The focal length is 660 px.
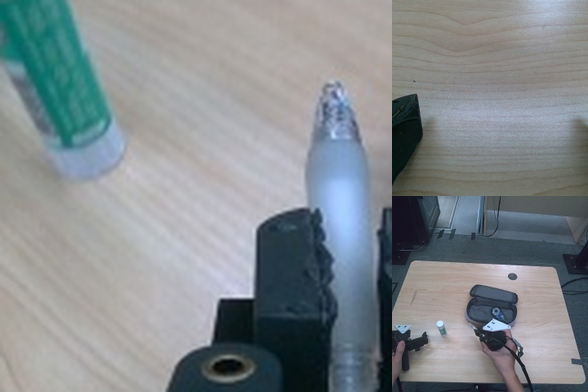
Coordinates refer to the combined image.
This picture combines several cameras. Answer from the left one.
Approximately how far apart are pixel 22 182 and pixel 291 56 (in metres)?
0.11

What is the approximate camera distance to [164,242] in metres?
0.21

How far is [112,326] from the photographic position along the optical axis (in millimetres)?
193

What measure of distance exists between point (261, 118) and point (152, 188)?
47 millimetres

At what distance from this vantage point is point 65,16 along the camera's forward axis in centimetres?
19.7

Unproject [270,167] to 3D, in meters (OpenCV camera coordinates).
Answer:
(0.026, -0.009, 0.221)

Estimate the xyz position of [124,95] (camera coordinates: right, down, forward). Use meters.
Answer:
(-0.026, -0.039, 0.262)

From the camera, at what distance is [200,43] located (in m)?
0.27

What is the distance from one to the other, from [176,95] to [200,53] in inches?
1.01

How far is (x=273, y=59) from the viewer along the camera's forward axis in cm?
25.9

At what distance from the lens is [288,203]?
0.21 m

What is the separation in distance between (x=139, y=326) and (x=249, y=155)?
0.07 m

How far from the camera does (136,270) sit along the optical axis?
0.20 meters

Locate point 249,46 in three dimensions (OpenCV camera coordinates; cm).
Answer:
(2.2, -6.0, 26.7)

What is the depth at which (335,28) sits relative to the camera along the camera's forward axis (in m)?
0.26

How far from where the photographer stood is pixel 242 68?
0.850 ft
